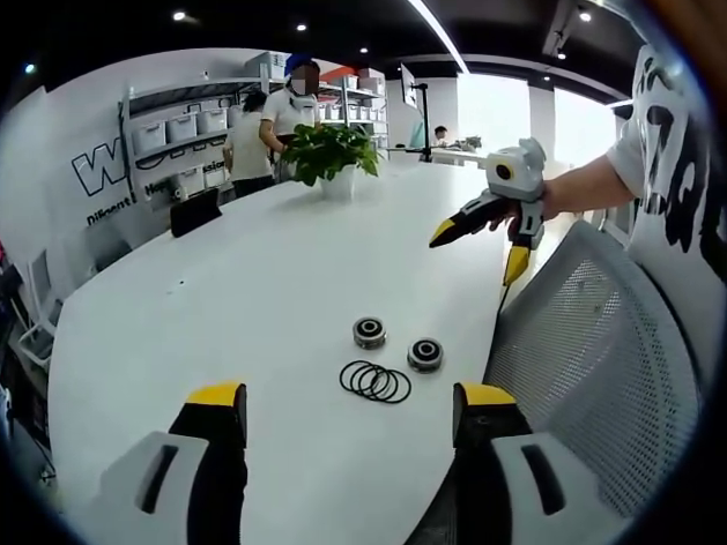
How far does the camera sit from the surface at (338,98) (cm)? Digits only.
310.4

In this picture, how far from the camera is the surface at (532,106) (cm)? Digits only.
308.7

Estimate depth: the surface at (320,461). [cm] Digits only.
17.5

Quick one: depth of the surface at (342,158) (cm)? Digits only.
78.4

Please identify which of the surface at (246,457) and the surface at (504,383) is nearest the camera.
surface at (246,457)

